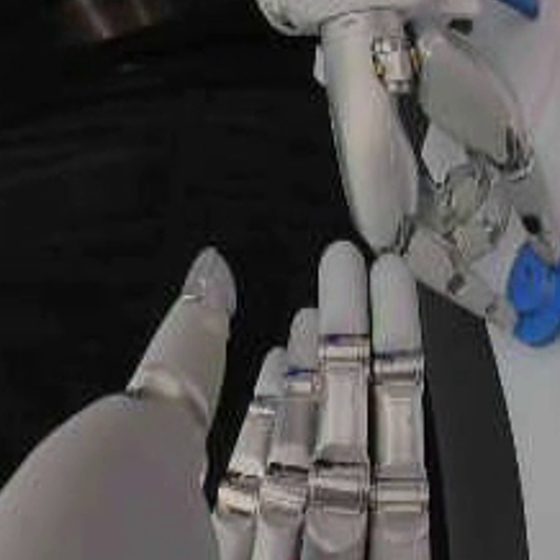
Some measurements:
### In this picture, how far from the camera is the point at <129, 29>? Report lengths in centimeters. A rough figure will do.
~121 centimeters.

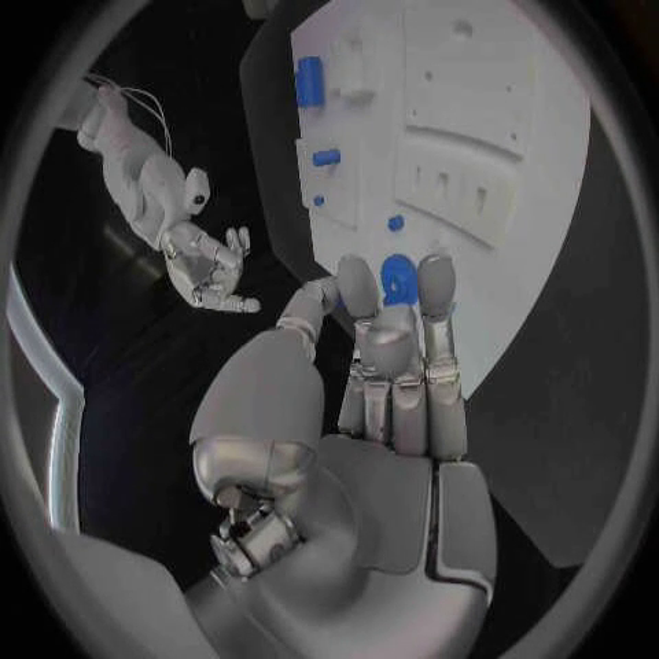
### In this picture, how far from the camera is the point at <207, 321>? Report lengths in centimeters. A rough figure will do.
~94 centimeters.

